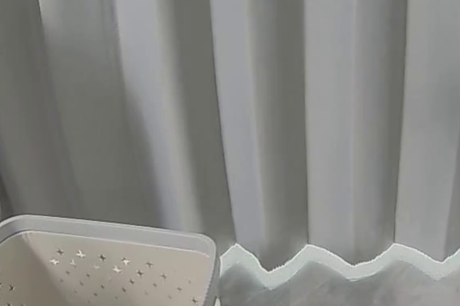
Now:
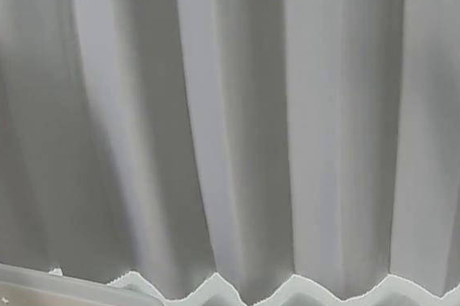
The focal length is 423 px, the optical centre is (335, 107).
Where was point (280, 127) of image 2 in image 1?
[299, 106]
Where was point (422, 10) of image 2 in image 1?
[423, 4]
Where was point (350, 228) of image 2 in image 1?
[360, 196]
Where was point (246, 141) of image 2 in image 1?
[270, 117]
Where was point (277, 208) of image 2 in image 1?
[296, 179]
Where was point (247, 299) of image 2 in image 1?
[266, 264]
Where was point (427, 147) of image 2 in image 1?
[428, 124]
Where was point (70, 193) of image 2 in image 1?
[107, 167]
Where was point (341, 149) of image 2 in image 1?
[353, 124]
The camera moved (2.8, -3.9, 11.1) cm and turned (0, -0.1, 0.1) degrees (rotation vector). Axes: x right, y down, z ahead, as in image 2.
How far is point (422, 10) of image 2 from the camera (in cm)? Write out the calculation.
Match in image 1: (423, 4)
Lens distortion: small
Corrected for the turn = (423, 4) rotated by (0, 0.1, -0.1) degrees = (424, 4)
Shift in y = 4 - 10 = -6 px, too small to triangulate
Depth ≈ 70.1 cm
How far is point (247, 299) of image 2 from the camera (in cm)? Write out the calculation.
Match in image 1: (266, 264)
Lens distortion: too large to triangulate
Depth ≈ 82.7 cm
